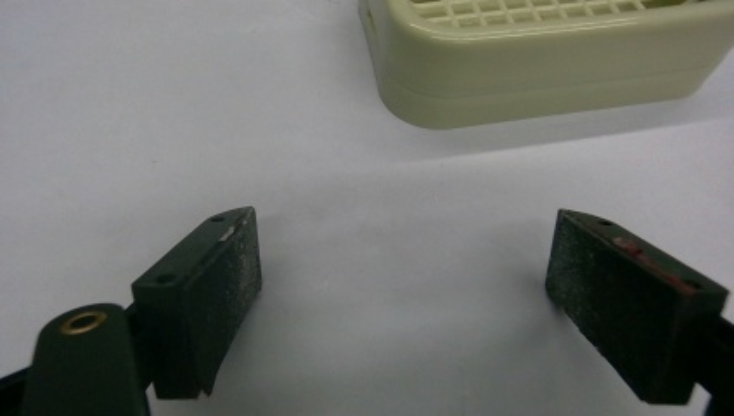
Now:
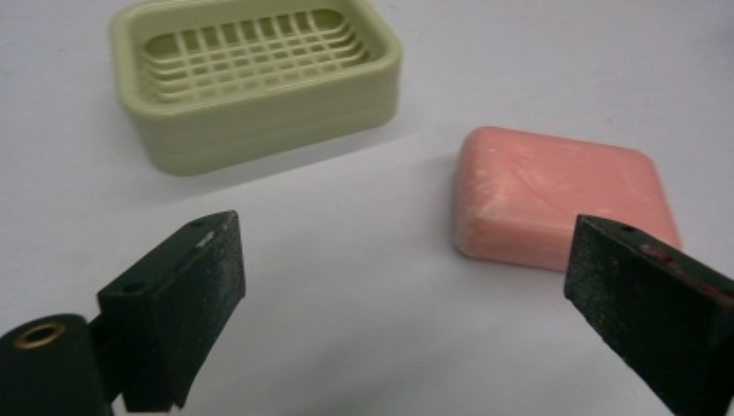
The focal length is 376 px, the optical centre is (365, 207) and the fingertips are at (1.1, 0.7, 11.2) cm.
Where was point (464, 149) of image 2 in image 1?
out of view
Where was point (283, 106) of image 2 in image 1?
[587, 52]
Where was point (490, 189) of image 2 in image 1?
out of view
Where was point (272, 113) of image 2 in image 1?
[569, 60]
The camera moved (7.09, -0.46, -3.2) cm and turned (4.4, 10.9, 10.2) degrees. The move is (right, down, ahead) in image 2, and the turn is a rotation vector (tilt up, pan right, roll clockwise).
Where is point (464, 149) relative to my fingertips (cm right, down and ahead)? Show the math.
Match in image 1: out of view, so can't triangulate
Estimated depth ≈ 15.2 cm
Right of the camera = (x - centre x) × depth / focal length = (464 - 365) × 15.2 / 376 = 4.0 cm
Down from the camera = (y - centre y) × depth / focal length = (149 - 207) × 15.2 / 376 = -2.3 cm
Offset = (right, down, depth) - fingertips = (4.0, -2.3, 15.2) - (1.1, 0.7, 11.2) = (2.9, -3.0, 4.0) cm
If I closed now, would that point be between the fingertips? no
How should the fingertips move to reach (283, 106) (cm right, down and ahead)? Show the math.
Match in image 1: (587, 52)
Lens distortion: small
With the camera's turn undone = (587, 52) rotated by (-4.4, -10.9, -10.2) degrees = (471, 69)
Shift in x = 471 - 283 = 188 px
Pixels from centre = 471 - 365 = 106 px
Depth = (focal length × move right - pixels from centre × move ahead) / shift = (376 × 7.09 - 106 × (-3.2)) / 188 = (2665.84 - (-339.2)) / 188 = 3005.04 / 188 = 16.0 cm
Right of the camera = (x - centre x) × depth / focal length = (283 - 365) × 16.0 / 376 = -3.5 cm
Down from the camera = (y - centre y) × depth / focal length = (106 - 207) × 16.0 / 376 = -4.3 cm
Offset = (right, down, depth) - fingertips = (-3.5, -4.3, 16.0) - (1.1, 0.7, 11.2) = (-4.6, -5.0, 4.8) cm
If I closed now, would that point be between the fingertips? no
